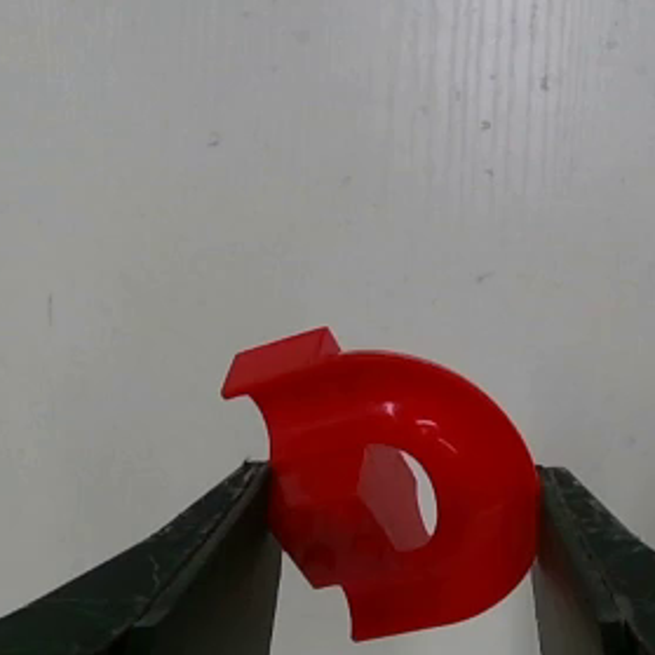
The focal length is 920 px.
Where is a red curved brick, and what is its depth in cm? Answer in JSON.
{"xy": [397, 491], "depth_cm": 13.8}
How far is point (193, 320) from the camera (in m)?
0.294
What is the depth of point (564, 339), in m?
0.268
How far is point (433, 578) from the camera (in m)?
0.139
